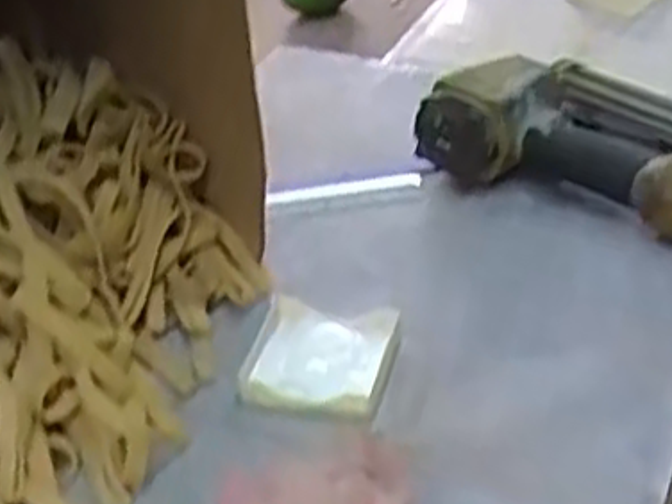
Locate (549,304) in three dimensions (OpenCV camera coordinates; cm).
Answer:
(12.3, 3.0, 64.9)

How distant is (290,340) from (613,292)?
18.8 centimetres

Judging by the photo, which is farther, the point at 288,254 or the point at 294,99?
the point at 294,99

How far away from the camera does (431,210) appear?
738 mm

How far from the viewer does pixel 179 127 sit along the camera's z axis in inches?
26.91

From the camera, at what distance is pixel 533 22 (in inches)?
38.81

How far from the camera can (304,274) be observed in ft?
2.295

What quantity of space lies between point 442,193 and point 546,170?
7.1cm

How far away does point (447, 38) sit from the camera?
1.025 meters

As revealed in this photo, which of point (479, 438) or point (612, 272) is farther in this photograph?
point (612, 272)

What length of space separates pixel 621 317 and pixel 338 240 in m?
0.181

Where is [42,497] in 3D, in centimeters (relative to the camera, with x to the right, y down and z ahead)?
(-14.1, 11.8, 55.6)

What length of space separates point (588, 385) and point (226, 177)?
0.785ft

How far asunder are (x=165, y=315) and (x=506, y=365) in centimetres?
19.6

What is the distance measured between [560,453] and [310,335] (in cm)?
15.4

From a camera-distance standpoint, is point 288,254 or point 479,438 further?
point 288,254

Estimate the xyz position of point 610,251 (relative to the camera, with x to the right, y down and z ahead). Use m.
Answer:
(0.163, -0.001, 0.670)

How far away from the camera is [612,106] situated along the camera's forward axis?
76.0 cm

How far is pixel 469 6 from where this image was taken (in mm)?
1008

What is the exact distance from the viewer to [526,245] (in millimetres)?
693

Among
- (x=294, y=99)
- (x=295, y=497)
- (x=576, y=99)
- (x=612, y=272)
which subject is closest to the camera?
(x=295, y=497)

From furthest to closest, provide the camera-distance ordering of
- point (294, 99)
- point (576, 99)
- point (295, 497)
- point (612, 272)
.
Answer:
1. point (294, 99)
2. point (576, 99)
3. point (612, 272)
4. point (295, 497)

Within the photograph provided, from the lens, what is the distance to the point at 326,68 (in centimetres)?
89.2
